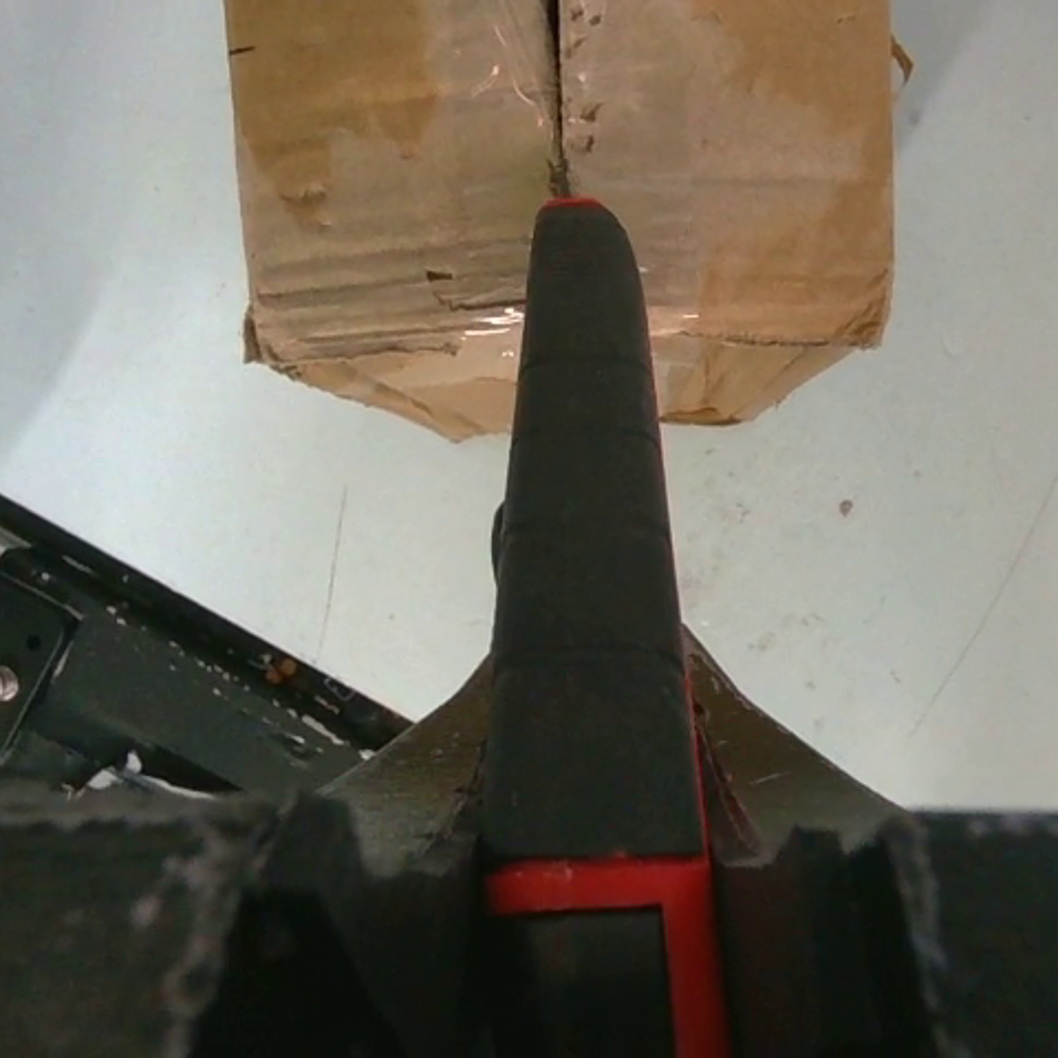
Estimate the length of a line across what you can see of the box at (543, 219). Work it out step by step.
Real size ≈ 12.8 cm
Edges: (243, 219), (891, 219)
Size in the image = 891 - 243 = 648 px
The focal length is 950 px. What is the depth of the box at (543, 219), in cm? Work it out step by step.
Depth = focal length * real size / size in the image = 950 * 12.8 / 648 = 18.8 cm
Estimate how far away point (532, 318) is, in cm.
13.7
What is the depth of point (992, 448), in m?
0.40
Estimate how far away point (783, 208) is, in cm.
18.5
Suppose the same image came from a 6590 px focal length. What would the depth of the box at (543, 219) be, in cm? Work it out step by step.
Depth = focal length * real size / size in the image = 6590 * 12.8 / 648 = 130.2 cm
